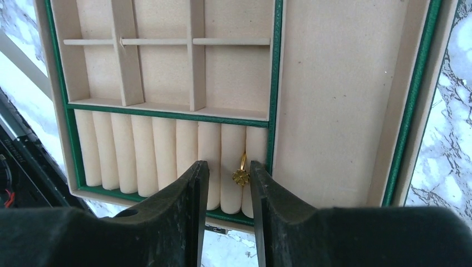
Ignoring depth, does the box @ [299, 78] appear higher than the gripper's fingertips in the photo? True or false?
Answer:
True
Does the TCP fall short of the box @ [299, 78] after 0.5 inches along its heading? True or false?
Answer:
True
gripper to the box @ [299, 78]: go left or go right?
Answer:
Right
